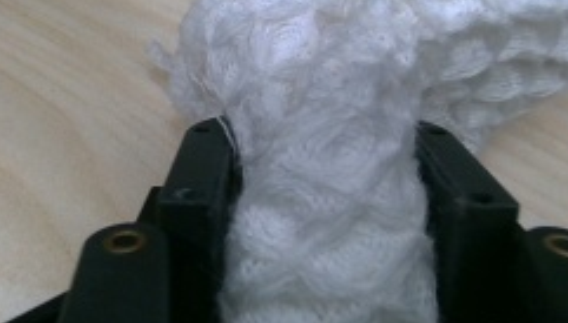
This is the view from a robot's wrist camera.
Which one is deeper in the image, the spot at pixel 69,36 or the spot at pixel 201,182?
the spot at pixel 69,36
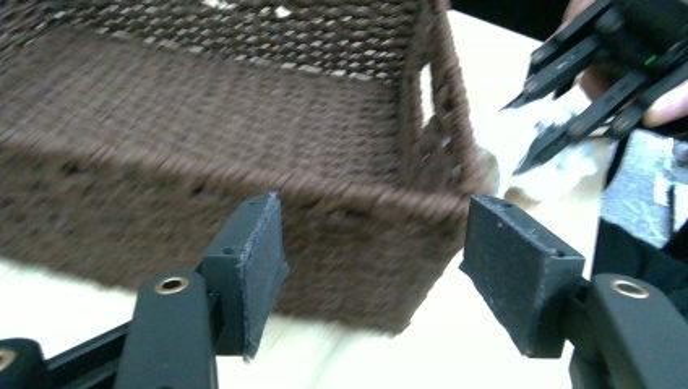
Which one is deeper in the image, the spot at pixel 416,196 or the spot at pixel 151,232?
the spot at pixel 151,232
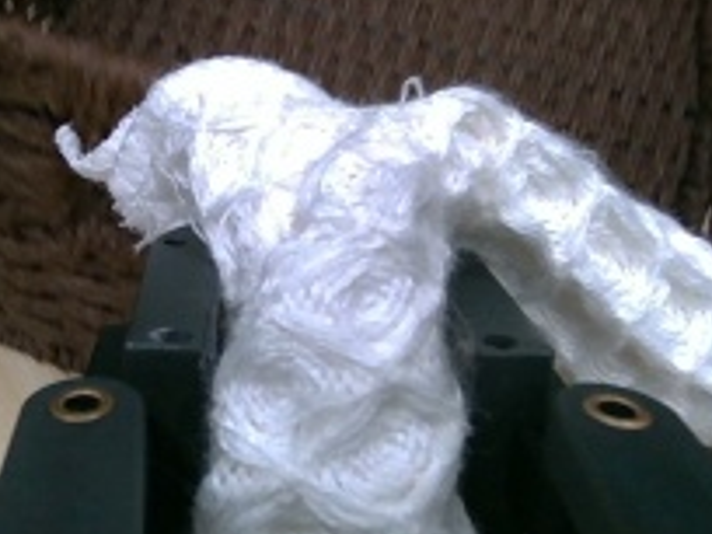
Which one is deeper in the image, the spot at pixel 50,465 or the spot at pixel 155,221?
the spot at pixel 155,221
